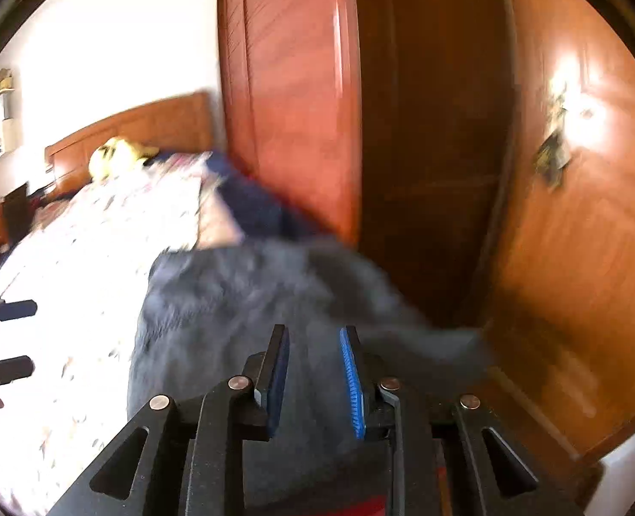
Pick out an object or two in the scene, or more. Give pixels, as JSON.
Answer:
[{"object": "jacket", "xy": [239, 317]}]

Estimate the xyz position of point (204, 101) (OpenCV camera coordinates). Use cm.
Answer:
(-86.4, -121.0, 162.7)

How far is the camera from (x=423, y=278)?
2.542 ft

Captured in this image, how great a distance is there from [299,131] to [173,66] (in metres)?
1.733

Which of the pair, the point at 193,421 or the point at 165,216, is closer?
the point at 193,421

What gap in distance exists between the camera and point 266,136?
88.3cm

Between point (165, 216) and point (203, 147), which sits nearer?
point (165, 216)

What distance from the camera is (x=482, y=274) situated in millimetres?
825

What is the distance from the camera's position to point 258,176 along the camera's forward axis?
1.086 meters

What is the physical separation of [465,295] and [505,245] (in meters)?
0.282

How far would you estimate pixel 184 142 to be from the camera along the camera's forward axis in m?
1.671

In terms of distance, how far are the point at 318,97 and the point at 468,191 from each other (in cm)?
51.0

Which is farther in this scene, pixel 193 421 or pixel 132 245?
pixel 132 245

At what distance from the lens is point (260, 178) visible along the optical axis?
1076mm

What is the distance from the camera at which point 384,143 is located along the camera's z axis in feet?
1.641

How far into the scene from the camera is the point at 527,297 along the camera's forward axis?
65.6 cm

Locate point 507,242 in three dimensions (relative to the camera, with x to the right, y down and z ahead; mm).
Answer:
(623, -56, 701)

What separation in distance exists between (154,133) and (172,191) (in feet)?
3.542
